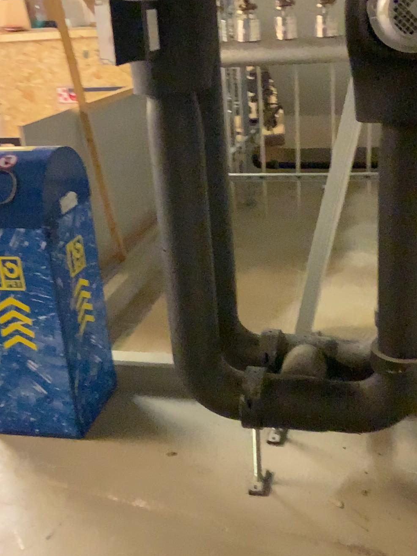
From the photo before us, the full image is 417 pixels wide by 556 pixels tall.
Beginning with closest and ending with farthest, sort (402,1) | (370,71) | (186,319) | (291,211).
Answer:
(402,1)
(370,71)
(186,319)
(291,211)

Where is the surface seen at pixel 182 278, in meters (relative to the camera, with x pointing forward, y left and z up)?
(1.95, 0.07, 0.00)

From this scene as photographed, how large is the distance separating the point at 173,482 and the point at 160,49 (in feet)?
4.70

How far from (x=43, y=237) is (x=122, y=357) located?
0.80m

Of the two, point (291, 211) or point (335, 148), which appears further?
point (291, 211)

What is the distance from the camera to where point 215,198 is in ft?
6.77

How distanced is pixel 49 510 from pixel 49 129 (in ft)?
7.55

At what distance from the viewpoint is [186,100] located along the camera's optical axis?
5.95 ft

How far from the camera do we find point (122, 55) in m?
1.60

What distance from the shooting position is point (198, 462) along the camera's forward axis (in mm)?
2416

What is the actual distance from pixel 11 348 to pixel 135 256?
165 cm

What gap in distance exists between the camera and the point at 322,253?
3043 mm

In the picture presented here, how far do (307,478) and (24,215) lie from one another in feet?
4.30

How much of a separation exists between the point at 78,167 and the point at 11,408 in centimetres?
97

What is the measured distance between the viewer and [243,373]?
221 centimetres

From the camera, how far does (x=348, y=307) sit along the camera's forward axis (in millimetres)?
3520

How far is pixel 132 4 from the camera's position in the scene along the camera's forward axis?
5.20 feet

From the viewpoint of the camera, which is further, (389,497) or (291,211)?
(291,211)

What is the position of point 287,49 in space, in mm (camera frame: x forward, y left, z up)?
(3425, -409, 1177)

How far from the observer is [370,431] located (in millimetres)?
2131

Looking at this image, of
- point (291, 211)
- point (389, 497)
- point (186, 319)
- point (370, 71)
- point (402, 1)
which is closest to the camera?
point (402, 1)

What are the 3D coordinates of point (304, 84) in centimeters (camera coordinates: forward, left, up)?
(374, -54, 109)
